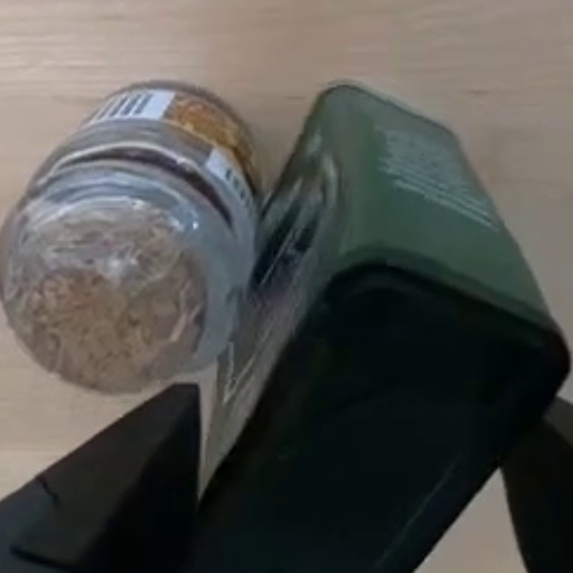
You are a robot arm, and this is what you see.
Relative to the spice jar @ (128,277), is steering to the right a move away from or toward it? Answer in JSON. Answer: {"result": "away from"}
Hooking the dark green tin @ (390,383) and towing it leftward across the picture would take it which way, toward the centre or away from the centre? Answer in JSON. Answer: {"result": "toward the centre"}
